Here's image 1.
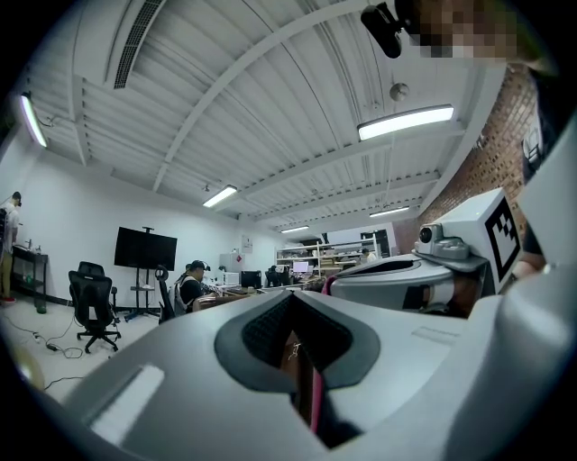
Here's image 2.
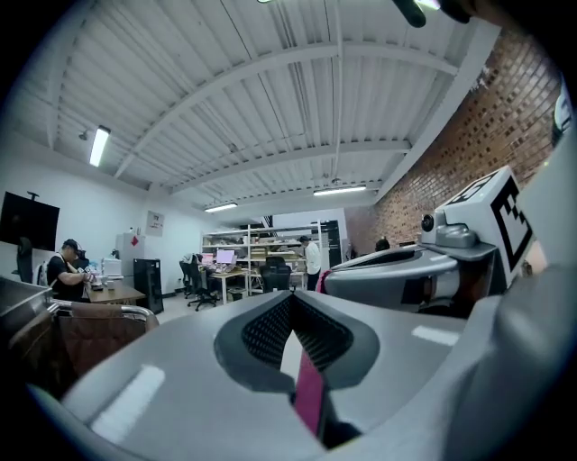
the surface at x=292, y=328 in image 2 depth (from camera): 9.9 cm.
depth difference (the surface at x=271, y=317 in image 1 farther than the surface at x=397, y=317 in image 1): 2.7 cm.
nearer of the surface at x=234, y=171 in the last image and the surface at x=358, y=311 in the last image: The surface at x=358, y=311 in the last image.
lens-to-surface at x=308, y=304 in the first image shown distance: 8.7 cm.
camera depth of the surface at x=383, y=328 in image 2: 4.8 cm.
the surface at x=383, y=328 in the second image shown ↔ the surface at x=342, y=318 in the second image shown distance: 2.2 cm.
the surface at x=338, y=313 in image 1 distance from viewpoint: 6.9 cm.
